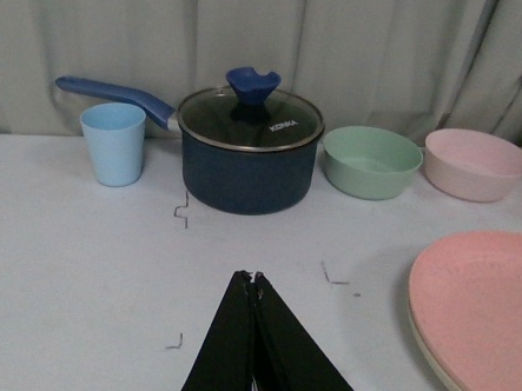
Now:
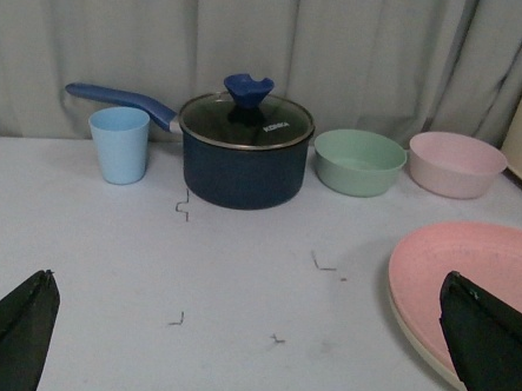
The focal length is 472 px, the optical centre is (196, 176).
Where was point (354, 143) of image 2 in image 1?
[365, 141]
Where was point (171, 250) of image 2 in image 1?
[169, 261]
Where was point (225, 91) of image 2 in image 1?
[227, 85]
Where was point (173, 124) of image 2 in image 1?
[171, 121]
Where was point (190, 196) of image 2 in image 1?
[189, 199]
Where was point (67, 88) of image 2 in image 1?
[57, 83]
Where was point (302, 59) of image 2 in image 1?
[310, 51]
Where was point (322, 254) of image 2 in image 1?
[333, 266]
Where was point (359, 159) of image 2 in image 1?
[371, 158]
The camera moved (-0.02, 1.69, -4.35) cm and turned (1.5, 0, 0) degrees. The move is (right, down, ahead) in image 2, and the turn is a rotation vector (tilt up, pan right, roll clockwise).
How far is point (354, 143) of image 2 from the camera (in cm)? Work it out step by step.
Match in image 1: (365, 141)
Lens distortion: small
Corrected for the turn = (365, 141) rotated by (-1.5, 0, 0) degrees = (365, 153)
Disparity in x = 365 - 354 = 11 px
Pixels from centre = 365 - 196 = 169 px
Depth = (focal length * move right - pixels from centre * move ahead) / disparity = (472 * (-0.02) - 169 * (-4.35)) / 11 = (-9.44 - (-735.15)) / 11 = 725.71 / 11 = 66.0 cm
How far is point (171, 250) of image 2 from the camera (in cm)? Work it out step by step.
Match in image 1: (169, 261)
Lens distortion: small
Corrected for the turn = (169, 261) rotated by (-1.5, 0, 0) degrees = (169, 274)
Disparity in y = 274 - 250 = 24 px
Pixels from centre = 274 - 176 = 98 px
Depth = (focal length * move down - pixels from centre * move ahead) / disparity = (472 * 1.69 - 98 * (-4.35)) / 24 = (797.68 - (-426.3)) / 24 = 1223.98 / 24 = 51.0 cm
